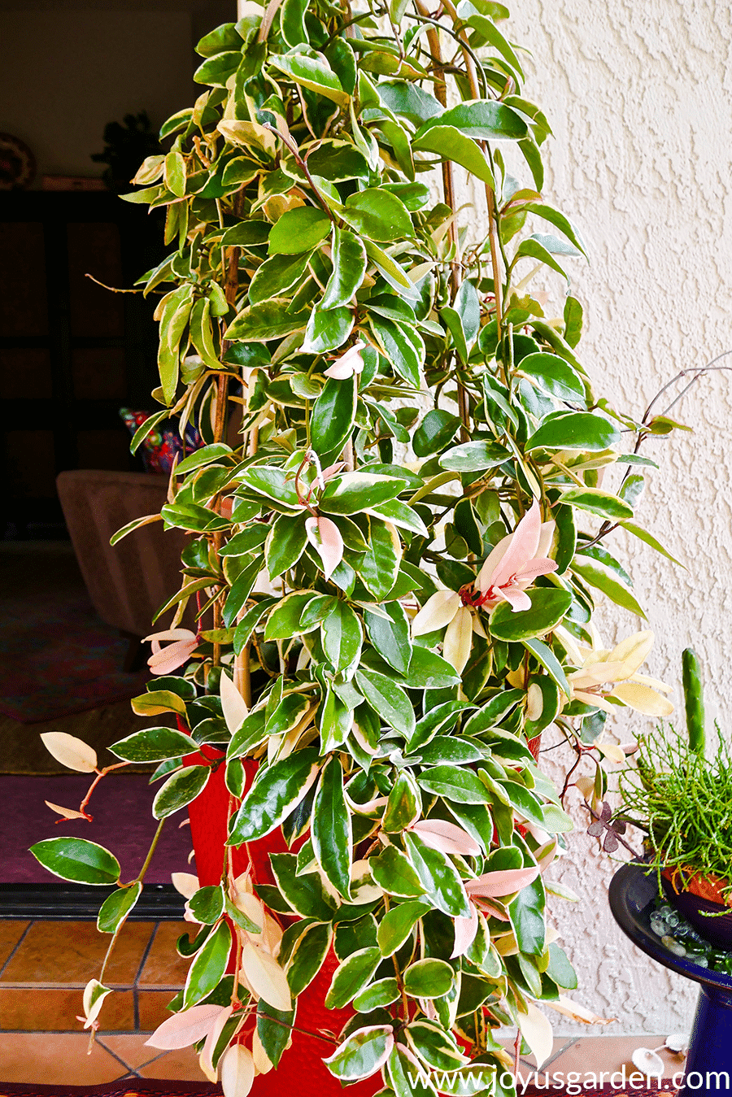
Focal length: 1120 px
Give me the longest visible dimension of the green glossy leaf at [333, 827]. I need it in inches.
The longest side of the green glossy leaf at [333, 827] is approximately 3.6in.
teleop here, will the leaf with white margin at [185, 1028] fit between the pads at 1.9in open? Yes or no?
yes
is the green glossy leaf at [333, 827] thinner than 0.4in across
Yes or no?
no
